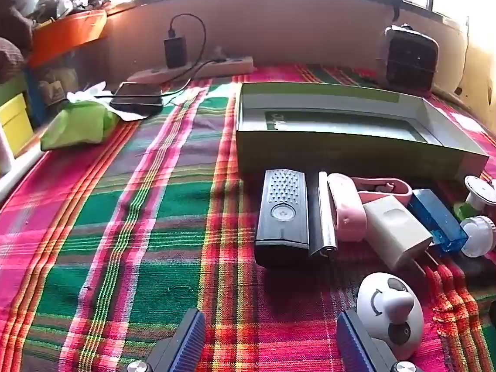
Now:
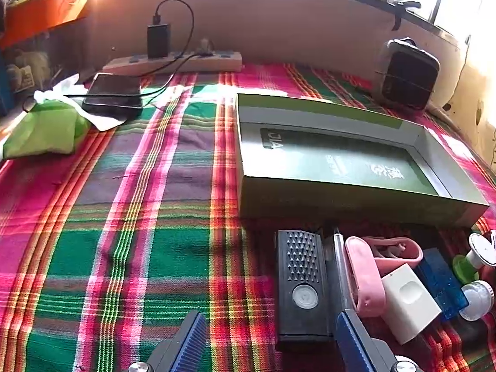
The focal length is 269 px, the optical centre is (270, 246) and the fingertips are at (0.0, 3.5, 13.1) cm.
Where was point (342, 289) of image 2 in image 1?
[324, 214]
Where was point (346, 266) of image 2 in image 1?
[327, 194]
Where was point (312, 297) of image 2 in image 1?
[290, 213]
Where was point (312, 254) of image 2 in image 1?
[294, 184]
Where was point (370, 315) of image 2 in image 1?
[353, 238]
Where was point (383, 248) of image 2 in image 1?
[371, 187]
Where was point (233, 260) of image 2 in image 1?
[230, 202]
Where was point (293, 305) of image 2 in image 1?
[271, 219]
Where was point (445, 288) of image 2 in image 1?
[441, 223]
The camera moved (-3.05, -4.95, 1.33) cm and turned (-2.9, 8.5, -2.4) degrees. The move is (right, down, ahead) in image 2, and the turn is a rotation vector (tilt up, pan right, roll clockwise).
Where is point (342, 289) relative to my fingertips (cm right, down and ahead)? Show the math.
In image 1: (324, 214)
Lens distortion: small
Corrected for the turn = (324, 214) rotated by (2.9, -8.5, 2.4) degrees = (285, 202)
Parallax in y = 202 − 289 = -87 px
Pixels from centre = 202 − 246 = -44 px
Depth = (focal length × move down − pixels from centre × move ahead) ÷ parallax = (269 × (-4.95) − (-44) × 1.33) ÷ (-87) = (-1331.55 − (-58.52)) ÷ (-87) = -1273.03 ÷ (-87) = 14.6 cm
Right of the camera ≈ 4.1 cm
Down from the camera ≈ 2.4 cm
From the fingertips = (right, down, depth) − fingertips = (4.1, 2.4, 14.6) − (0.0, 3.5, 13.1) = (4.1, -1.1, 1.5) cm
Between the fingers? no
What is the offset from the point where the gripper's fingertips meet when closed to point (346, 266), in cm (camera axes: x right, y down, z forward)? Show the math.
In image 1: (327, 194)
Lens distortion: small
Corrected for the turn = (327, 194) rotated by (2.9, -8.5, 2.4) degrees = (289, 183)
Parallax in y = 183 − 266 = -83 px
Pixels from centre = 183 − 246 = -63 px
Depth = (focal length × move down − pixels from centre × move ahead) ÷ parallax = (269 × (-4.95) − (-63) × 1.33) ÷ (-83) = (-1331.55 − (-83.79)) ÷ (-83) = -1247.76 ÷ (-83) = 15.0 cm
Right of the camera ≈ 4.4 cm
Down from the camera ≈ 1.2 cm
From the fingertips = (right, down, depth) − fingertips = (4.4, 1.2, 15.0) − (0.0, 3.5, 13.1) = (4.4, -2.3, 1.9) cm
Between the fingers? no
